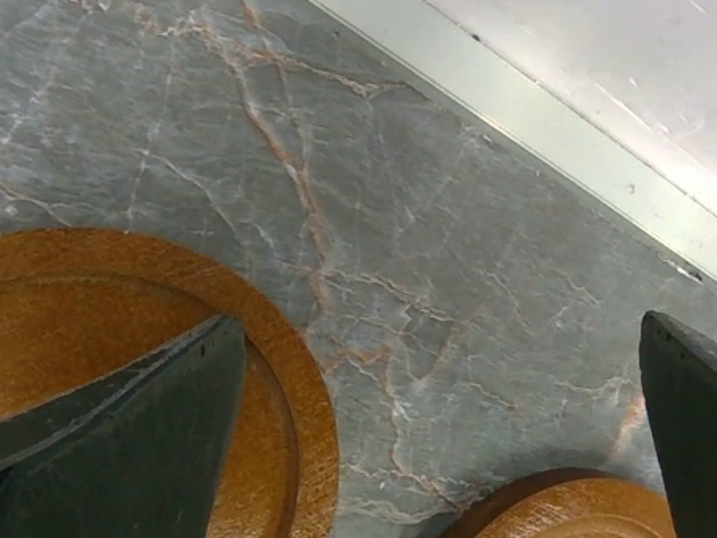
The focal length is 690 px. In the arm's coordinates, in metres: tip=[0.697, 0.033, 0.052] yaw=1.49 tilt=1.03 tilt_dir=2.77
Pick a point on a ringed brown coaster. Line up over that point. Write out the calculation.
Ringed brown coaster: at (13, 316)
Where the gripper would land: (385, 324)
Error right in the image ≈ -0.083 m
Error up in the image ≈ 0.003 m
Image right, in the arm's axes = (cos(yaw), sin(yaw)) = (cos(1.49), sin(1.49)) = (0.081, 0.997)
Image up, in the arm's axes = (-sin(yaw), cos(yaw)) = (-0.997, 0.081)
Move = error right · image right + error up · image up = -0.083 · (0.081, 0.997) + 0.003 · (-0.997, 0.081) = (-0.010, -0.083) m
Goal = tip + move = (0.697, 0.033) + (-0.010, -0.083) = (0.687, -0.050) m
Length of the move = √((-0.010)² + (-0.083)²) = 0.084 m
Lined up to begin with (within 0.02 m)? 0.084 ≥ 0.02, so no
